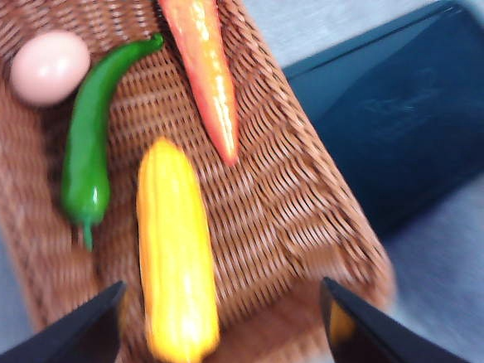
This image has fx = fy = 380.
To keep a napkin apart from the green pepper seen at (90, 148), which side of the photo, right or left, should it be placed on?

Right.

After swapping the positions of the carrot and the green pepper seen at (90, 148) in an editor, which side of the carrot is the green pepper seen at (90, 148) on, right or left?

Right.

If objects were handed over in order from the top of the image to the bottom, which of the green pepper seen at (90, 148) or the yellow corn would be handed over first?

The green pepper.

